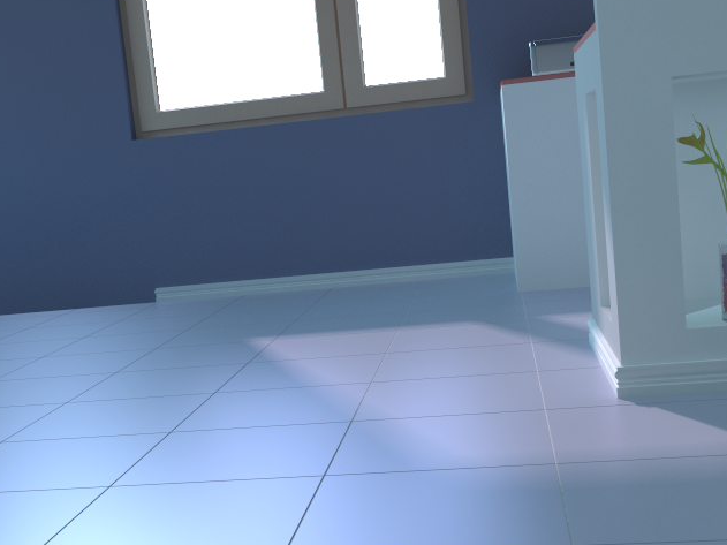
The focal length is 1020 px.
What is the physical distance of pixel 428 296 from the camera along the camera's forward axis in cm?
380

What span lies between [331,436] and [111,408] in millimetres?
697

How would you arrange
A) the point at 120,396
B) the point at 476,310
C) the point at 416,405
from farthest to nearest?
1. the point at 476,310
2. the point at 120,396
3. the point at 416,405

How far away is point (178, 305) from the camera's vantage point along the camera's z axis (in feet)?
14.0

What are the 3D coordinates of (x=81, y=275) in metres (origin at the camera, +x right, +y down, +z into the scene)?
(-1.26, 0.02, 4.51)

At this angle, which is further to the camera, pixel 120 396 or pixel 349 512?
pixel 120 396

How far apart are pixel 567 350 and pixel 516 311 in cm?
68

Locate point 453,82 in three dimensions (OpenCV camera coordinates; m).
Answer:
(0.37, -0.78, 4.25)

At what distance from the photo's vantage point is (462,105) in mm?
4215

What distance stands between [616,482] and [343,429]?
0.63 metres

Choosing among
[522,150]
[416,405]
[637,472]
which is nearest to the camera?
[637,472]

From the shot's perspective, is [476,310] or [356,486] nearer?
[356,486]

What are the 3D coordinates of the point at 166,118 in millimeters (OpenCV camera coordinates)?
(-855, -669, 4415)

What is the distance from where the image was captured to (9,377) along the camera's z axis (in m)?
2.97

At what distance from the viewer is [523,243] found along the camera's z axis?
12.0ft

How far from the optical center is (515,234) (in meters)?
3.66

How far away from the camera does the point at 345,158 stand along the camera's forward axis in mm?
4301

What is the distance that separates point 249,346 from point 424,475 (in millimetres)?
1488

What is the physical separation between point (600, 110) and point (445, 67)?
2241mm

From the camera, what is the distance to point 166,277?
446 cm

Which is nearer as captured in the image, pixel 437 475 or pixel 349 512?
pixel 349 512

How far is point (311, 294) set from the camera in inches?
166

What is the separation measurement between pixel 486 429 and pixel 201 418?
26.0 inches
